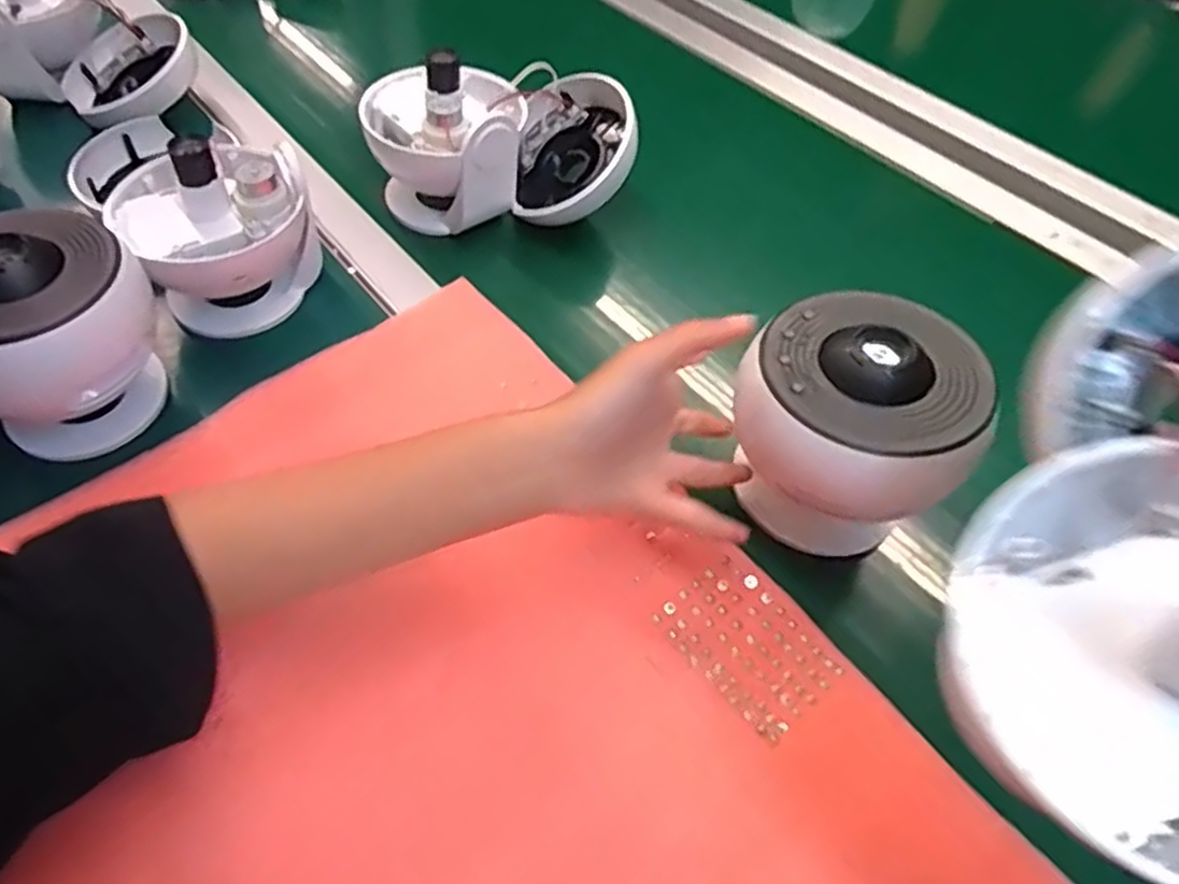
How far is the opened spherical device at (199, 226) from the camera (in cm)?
49.5
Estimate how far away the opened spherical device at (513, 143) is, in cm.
55.7
